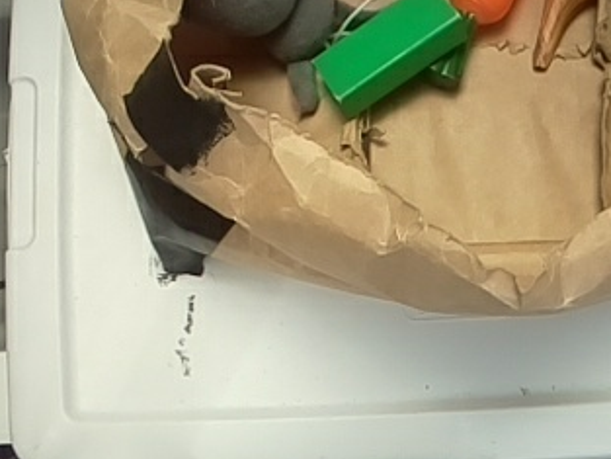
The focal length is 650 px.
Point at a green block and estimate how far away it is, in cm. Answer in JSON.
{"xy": [420, 26], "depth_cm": 26.0}
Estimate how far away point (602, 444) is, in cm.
27.1
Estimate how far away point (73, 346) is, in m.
0.287
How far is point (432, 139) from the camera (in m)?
0.283
